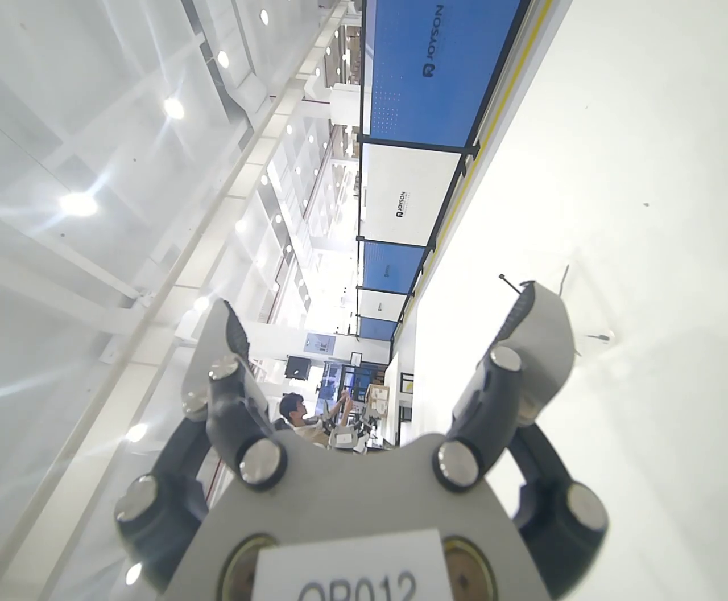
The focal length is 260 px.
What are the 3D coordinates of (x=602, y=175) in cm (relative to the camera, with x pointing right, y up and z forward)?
(19.4, 9.4, 22.3)

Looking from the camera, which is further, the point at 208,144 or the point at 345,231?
the point at 345,231

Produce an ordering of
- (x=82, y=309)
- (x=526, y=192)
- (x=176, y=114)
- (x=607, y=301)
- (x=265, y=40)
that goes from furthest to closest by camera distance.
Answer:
(x=265, y=40)
(x=176, y=114)
(x=82, y=309)
(x=526, y=192)
(x=607, y=301)

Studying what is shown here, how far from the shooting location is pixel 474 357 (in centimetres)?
44.0

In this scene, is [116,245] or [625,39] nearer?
[625,39]

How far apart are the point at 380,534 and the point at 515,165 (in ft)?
1.465

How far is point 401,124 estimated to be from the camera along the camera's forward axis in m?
1.690

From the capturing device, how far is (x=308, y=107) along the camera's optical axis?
3.866m

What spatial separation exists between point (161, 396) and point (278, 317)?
2.003 metres

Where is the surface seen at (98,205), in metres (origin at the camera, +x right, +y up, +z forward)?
(-2.236, 0.601, 1.997)

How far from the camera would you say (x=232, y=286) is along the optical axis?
3400 mm

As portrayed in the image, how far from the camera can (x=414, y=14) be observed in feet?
3.766

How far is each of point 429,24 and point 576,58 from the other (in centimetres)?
132.1

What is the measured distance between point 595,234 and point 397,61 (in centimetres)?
156.5

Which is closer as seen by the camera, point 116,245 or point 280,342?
point 116,245

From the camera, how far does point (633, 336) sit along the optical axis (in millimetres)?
176

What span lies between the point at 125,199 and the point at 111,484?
7.928 ft

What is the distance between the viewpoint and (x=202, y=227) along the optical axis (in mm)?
2835

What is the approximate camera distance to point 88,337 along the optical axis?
6.878 feet

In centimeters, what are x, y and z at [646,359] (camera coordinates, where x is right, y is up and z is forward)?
(17.3, -5.1, 16.6)

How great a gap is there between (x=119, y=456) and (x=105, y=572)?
128.1 centimetres

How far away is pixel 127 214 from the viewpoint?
7.280 feet

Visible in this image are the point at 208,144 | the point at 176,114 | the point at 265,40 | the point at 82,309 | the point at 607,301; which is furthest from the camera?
the point at 265,40
